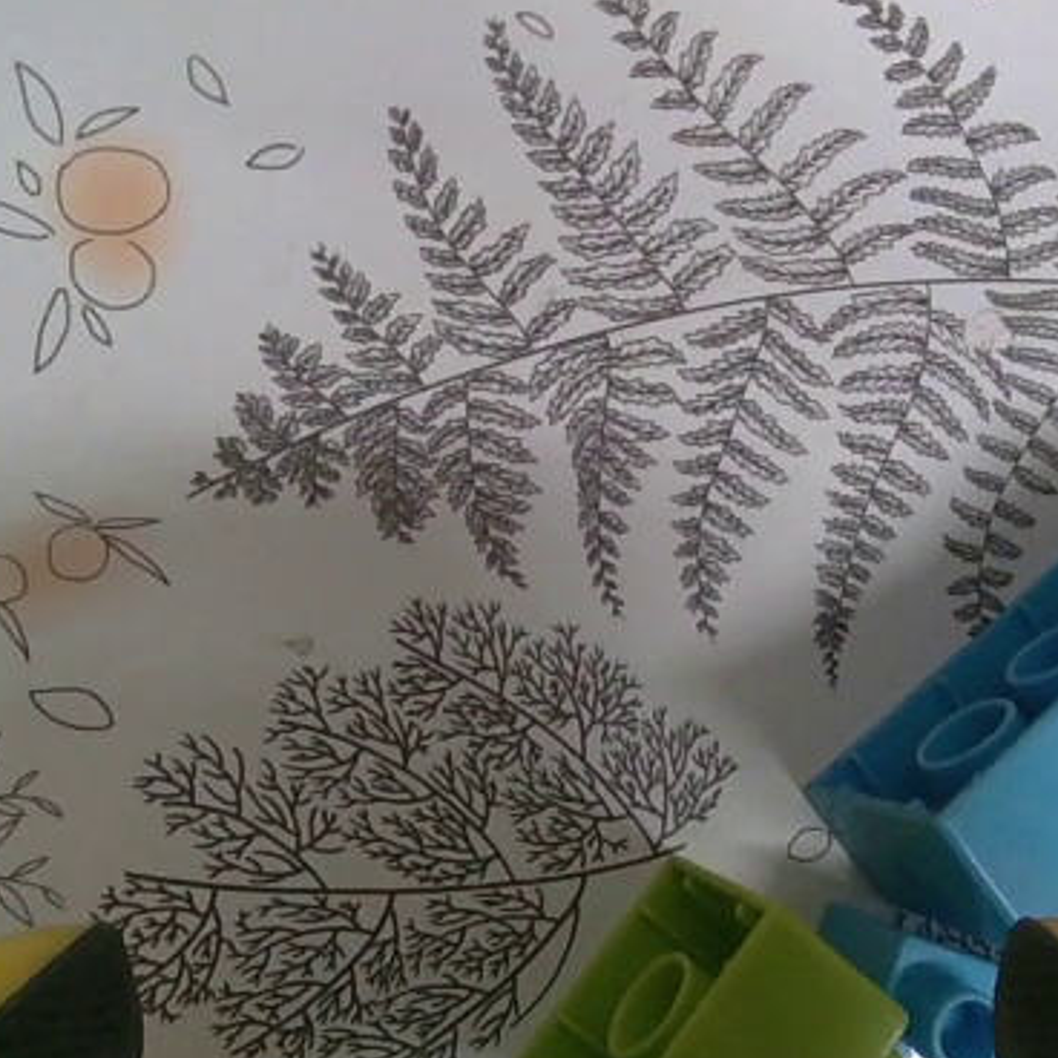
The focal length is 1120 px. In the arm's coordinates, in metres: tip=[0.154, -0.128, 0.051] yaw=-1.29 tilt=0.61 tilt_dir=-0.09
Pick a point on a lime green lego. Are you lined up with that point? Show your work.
Lime green lego: pixel (717, 1045)
Spot straight below the gripper: (477, 892)
Error right in the image ≈ 0.018 m
Error up in the image ≈ -0.010 m
Image right, in the arm's axes = (cos(yaw), sin(yaw)) = (cos(-1.29), sin(-1.29)) = (0.277, -0.961)
Image up, in the arm's axes = (-sin(yaw), cos(yaw)) = (0.961, 0.277)
Move = error right · image right + error up · image up = 0.018 · (0.277, -0.961) + (-0.010) · (0.961, 0.277) = (-0.005, -0.020) m
Target = tip + move = (0.154, -0.128) + (-0.005, -0.020) = (0.149, -0.148) m
Length of the move = √((-0.005)² + (-0.020)²) = 0.021 m
Lined up (within 0.02 m)? 0.021 ≥ 0.02, so no
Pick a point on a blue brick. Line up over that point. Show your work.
Blue brick: pixel (1047, 766)
Spot straight below the gripper: (477, 892)
Error right in the image ≈ 0.055 m
Error up in the image ≈ 0.015 m
Image right, in the arm's axes = (cos(yaw), sin(yaw)) = (cos(-1.29), sin(-1.29)) = (0.277, -0.961)
Image up, in the arm's axes = (-sin(yaw), cos(yaw)) = (0.961, 0.277)
Move = error right · image right + error up · image up = 0.055 · (0.277, -0.961) + 0.015 · (0.961, 0.277) = (0.030, -0.049) m
Target = tip + move = (0.154, -0.128) + (0.030, -0.049) = (0.184, -0.177) m
Length of the move = √(0.030² + (-0.049)²) = 0.057 m
Lined up already (within 0.02 m)? 0.057 ≥ 0.02, so no
